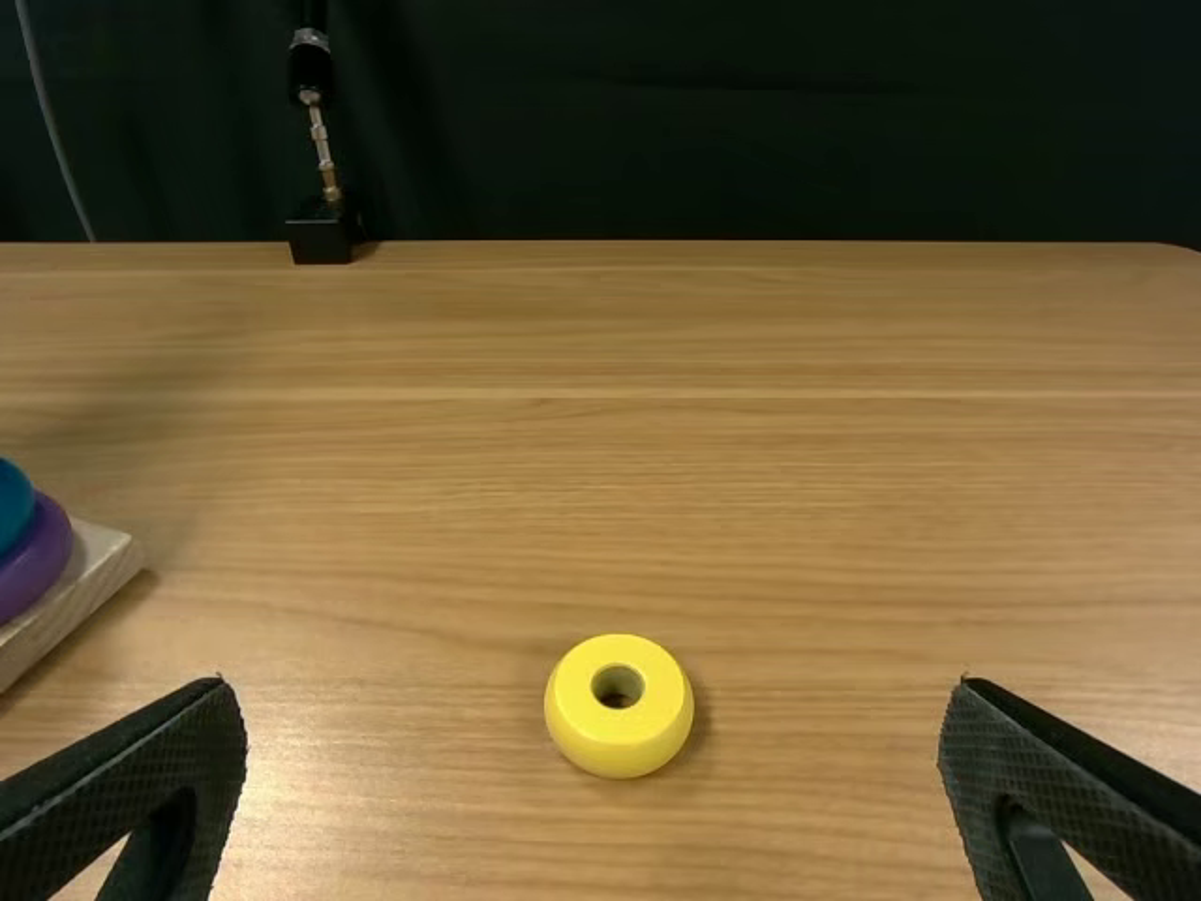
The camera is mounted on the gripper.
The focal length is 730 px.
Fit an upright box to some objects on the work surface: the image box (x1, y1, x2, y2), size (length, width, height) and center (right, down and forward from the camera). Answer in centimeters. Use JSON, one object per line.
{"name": "yellow ring", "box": [544, 634, 694, 779], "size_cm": [4.5, 4.5, 2.1], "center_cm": [0.6, 8.9, 24.2]}

